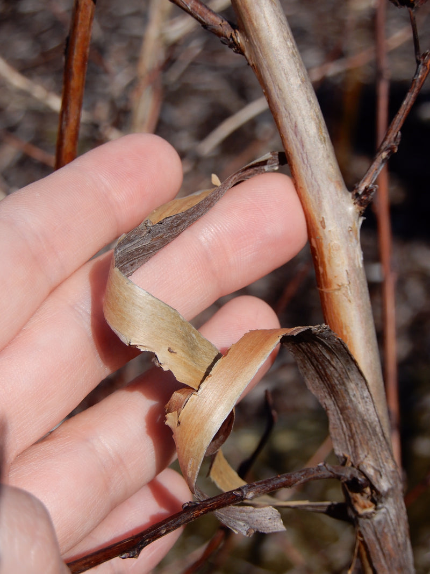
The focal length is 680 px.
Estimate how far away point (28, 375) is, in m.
0.17
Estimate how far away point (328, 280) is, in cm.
15.1
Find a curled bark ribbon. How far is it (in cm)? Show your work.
Position in the image: (201, 356)
Endpoints: (161, 206), (267, 531)
Span in pixels = sqrt((267 - 161)^2 + (531 - 206)^2) = 342 px
Real span ≈ 7.3 cm
Depth = focal length * real span / span in pixels = 680 * 7.3 / 342 = 14.5 cm
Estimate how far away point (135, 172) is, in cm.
17.5
